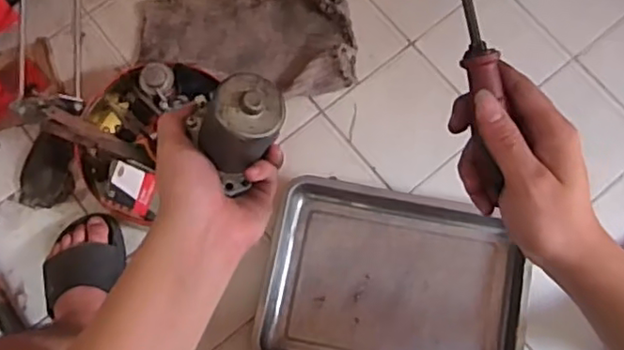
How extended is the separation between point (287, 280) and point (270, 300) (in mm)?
48

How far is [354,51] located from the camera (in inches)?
40.93

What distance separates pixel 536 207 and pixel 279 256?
0.597 metres

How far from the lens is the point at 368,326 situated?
92.9 centimetres

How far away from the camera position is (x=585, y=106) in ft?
3.310

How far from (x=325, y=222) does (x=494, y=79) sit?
1.895 feet

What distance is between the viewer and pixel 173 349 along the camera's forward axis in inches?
16.20

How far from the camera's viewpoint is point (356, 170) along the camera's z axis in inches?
39.33

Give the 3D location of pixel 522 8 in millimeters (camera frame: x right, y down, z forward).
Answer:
(376, -293, 1083)

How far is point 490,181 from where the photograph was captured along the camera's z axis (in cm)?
42.0

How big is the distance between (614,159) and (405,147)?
1.152ft

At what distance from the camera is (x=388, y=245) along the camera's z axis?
0.956 m

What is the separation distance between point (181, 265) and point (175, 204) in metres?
0.042

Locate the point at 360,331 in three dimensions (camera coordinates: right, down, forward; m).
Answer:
(0.075, 0.241, 0.927)

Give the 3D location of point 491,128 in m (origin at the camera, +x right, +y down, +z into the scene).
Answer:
(0.115, -0.029, 0.386)

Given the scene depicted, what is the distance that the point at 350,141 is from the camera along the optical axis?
101.5cm

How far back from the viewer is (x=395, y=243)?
95.6cm
